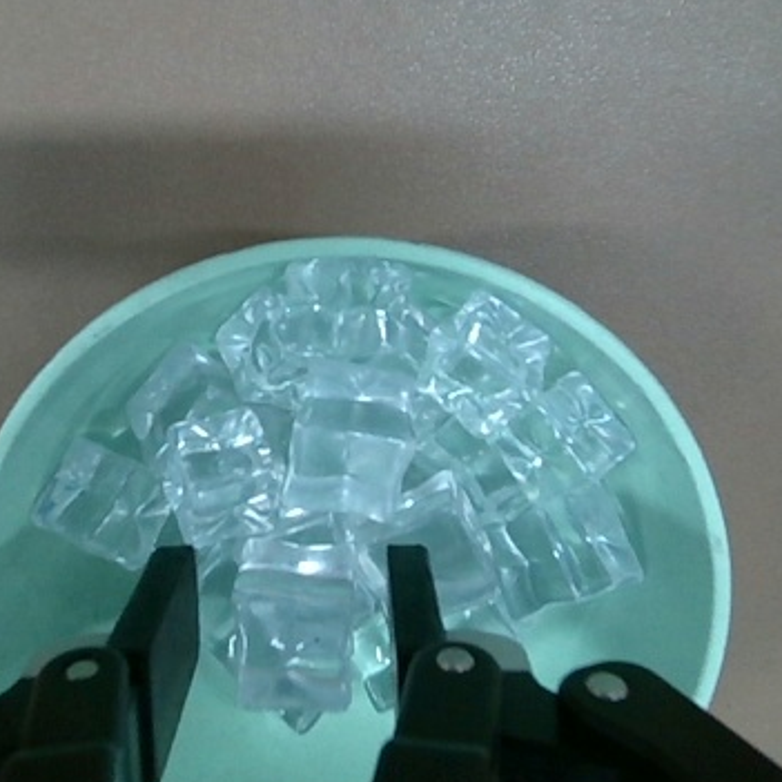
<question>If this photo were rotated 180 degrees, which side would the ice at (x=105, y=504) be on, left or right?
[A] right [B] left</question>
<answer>A</answer>
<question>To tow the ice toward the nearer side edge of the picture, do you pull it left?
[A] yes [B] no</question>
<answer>A</answer>
